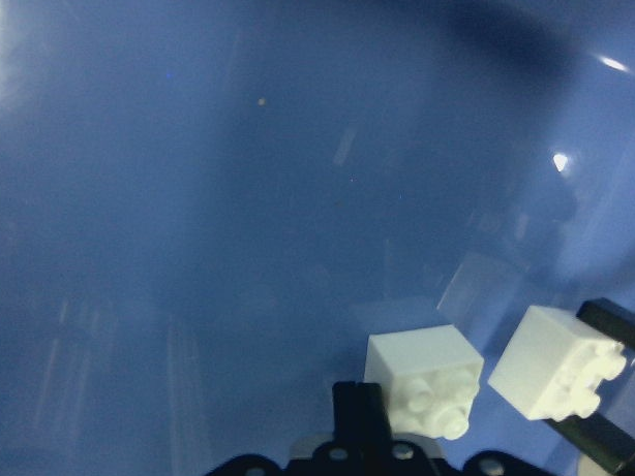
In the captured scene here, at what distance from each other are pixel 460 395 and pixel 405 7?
0.384ft

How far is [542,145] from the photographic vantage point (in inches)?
5.88

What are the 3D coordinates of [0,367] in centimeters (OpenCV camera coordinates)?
(-8.3, 3.4, 12.4)

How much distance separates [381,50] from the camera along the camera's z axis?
0.121m

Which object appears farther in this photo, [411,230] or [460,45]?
[411,230]

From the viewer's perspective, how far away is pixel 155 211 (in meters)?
0.120

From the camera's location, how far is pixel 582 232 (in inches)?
6.76

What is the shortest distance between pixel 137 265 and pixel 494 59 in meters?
0.111

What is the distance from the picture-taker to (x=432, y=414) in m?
0.154

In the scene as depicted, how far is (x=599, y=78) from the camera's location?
14.5cm

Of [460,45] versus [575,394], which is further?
[575,394]

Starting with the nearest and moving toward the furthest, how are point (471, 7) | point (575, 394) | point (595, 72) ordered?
point (471, 7) < point (595, 72) < point (575, 394)

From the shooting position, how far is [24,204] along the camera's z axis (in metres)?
0.110

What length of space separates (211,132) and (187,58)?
0.017 m

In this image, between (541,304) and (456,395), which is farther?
(541,304)

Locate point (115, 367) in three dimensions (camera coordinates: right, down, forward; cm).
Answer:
(-5.7, 3.7, 13.5)

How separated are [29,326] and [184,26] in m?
0.084

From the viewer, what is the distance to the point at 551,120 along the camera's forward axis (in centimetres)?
14.6

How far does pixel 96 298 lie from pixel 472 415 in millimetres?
153

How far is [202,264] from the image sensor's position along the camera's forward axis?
0.130m

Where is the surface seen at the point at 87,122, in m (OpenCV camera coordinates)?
(-0.051, -0.026, 0.107)

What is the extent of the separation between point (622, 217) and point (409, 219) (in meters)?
0.089

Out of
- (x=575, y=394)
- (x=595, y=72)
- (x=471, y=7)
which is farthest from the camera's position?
(x=575, y=394)
